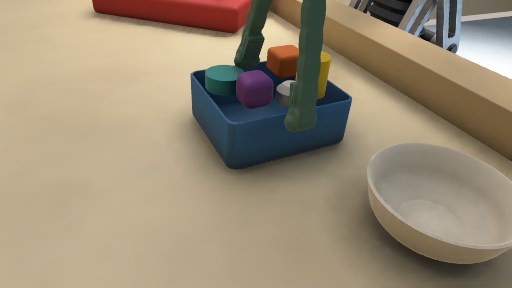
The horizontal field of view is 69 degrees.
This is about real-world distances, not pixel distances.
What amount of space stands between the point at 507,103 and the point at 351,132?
167 millimetres

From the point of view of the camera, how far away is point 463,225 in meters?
0.308

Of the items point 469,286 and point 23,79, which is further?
point 23,79

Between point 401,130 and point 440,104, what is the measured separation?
73mm

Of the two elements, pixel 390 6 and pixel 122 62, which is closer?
pixel 122 62

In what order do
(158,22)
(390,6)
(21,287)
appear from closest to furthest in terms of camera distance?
(21,287)
(158,22)
(390,6)

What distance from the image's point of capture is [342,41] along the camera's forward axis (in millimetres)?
617

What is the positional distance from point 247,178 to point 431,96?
280 millimetres

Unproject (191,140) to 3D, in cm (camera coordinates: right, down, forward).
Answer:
(-6.9, -0.4, 40.0)

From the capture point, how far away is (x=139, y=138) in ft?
1.303

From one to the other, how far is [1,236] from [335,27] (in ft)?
1.784

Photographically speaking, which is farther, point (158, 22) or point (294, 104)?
point (158, 22)

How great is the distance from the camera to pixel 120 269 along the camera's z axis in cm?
26.5

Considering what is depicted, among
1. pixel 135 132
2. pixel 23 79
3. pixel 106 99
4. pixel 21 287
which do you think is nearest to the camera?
pixel 21 287

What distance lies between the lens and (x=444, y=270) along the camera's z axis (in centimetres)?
28.0

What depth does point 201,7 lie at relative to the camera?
0.668 m

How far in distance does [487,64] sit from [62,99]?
3443mm

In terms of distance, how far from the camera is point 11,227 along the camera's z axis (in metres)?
0.290

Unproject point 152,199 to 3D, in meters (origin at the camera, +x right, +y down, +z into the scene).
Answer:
(-0.090, 0.048, 0.324)

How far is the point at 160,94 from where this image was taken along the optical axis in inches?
18.90

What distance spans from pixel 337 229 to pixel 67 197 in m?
0.231

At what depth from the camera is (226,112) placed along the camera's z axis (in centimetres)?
44.6

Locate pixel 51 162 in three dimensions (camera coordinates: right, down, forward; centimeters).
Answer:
(-19.6, 1.8, 35.7)
